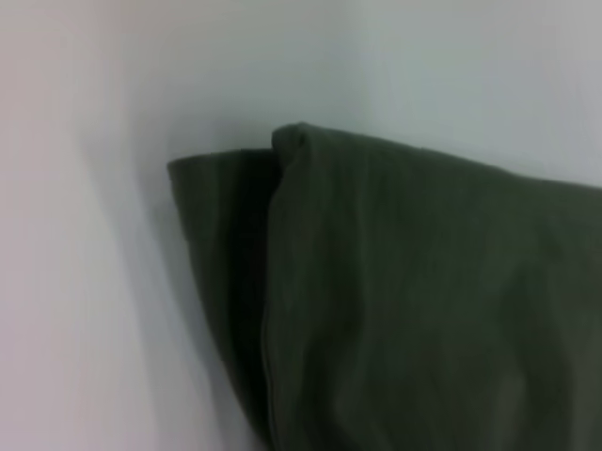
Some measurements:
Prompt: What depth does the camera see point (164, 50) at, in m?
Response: 0.192

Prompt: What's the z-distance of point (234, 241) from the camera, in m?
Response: 0.186

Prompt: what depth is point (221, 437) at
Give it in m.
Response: 0.174

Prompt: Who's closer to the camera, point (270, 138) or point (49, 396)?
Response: point (49, 396)

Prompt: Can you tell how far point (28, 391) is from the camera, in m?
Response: 0.147

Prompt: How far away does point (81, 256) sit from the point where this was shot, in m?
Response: 0.162

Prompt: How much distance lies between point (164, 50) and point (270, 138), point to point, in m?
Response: 0.047

